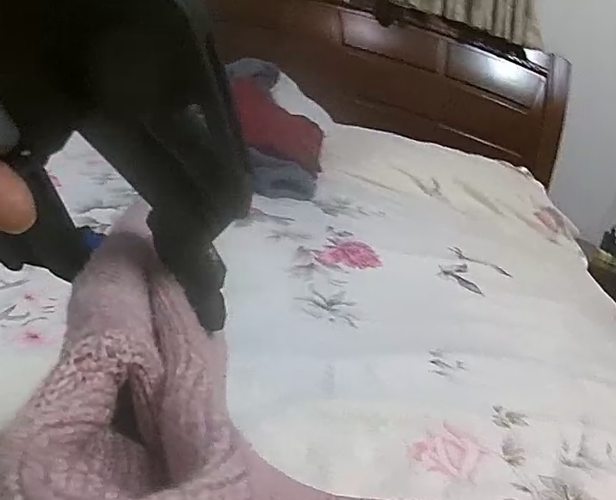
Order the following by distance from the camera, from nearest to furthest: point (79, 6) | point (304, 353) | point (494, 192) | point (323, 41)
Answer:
point (79, 6), point (304, 353), point (494, 192), point (323, 41)

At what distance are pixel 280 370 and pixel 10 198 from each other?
41.4cm

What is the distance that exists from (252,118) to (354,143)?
338 mm

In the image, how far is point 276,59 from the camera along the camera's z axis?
5.463 ft

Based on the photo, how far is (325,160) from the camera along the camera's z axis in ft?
4.336

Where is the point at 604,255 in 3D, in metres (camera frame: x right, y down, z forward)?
(1.088, -0.039, 1.711)

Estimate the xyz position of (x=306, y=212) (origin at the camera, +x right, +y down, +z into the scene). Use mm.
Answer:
(-1, -67, 951)

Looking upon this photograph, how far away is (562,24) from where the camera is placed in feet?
5.497

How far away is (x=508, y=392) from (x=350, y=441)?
0.229 m

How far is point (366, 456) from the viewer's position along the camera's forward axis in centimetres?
42.1

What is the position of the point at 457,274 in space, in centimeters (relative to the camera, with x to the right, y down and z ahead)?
(25.1, 3.2, 86.4)

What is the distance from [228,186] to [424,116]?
1639mm

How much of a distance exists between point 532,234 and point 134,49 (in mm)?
1354

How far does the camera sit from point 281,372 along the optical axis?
1.678ft

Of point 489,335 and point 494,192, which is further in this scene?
point 494,192

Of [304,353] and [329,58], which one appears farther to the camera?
[329,58]

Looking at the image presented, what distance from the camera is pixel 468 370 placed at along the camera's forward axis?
22.86 inches

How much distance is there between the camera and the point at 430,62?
168.2 centimetres

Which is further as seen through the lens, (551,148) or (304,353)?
(551,148)

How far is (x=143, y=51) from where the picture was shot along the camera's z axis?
13.1cm

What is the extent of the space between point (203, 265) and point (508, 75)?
1.791 meters

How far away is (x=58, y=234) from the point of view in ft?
0.638

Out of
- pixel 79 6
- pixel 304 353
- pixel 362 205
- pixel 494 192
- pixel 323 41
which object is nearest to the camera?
pixel 79 6
